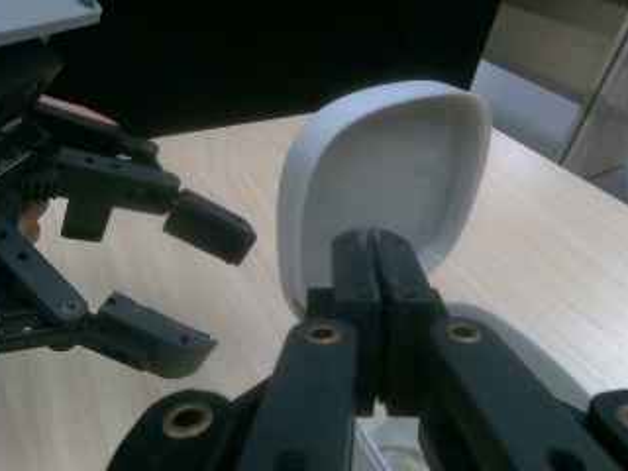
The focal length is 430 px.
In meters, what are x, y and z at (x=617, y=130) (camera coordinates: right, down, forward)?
(1.164, -0.403, 1.590)

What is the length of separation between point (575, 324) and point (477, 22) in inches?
42.41

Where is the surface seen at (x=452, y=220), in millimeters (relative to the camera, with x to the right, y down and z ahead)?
(52, -5, 157)

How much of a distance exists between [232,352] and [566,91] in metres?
1.669

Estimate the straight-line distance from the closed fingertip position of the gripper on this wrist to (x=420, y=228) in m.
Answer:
0.049

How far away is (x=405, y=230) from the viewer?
0.148m

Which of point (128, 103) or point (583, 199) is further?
point (128, 103)

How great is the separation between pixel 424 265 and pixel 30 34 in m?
0.150

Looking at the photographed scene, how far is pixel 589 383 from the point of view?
0.835ft

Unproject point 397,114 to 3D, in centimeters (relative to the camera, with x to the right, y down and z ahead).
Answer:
(2.2, -3.1, 10.9)

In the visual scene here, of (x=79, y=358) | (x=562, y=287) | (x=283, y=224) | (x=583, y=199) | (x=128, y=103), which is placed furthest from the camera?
(x=128, y=103)

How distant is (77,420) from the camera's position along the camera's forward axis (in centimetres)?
21.6

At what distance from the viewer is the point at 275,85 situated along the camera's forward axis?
71.2cm

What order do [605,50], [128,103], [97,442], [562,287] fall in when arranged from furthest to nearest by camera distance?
[605,50], [128,103], [562,287], [97,442]

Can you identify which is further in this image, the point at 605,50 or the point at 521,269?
the point at 605,50

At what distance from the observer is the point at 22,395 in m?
0.224

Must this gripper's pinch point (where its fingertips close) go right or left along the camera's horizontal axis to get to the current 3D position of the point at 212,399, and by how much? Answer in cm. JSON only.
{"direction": "left", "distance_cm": 2.6}

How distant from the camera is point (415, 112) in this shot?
0.113m

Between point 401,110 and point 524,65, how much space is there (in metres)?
1.779

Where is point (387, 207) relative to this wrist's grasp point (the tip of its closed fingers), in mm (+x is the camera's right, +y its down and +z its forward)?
(11, -15, 22)

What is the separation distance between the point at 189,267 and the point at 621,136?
1.911 m

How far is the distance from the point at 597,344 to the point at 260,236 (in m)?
0.249

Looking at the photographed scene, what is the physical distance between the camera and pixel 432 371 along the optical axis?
0.222 feet

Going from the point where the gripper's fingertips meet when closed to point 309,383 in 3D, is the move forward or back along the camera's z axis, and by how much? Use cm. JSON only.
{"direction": "back", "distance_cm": 5.4}

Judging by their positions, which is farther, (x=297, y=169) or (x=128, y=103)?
(x=128, y=103)

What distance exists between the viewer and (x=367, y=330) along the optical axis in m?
0.077

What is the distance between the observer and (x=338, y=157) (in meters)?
0.108
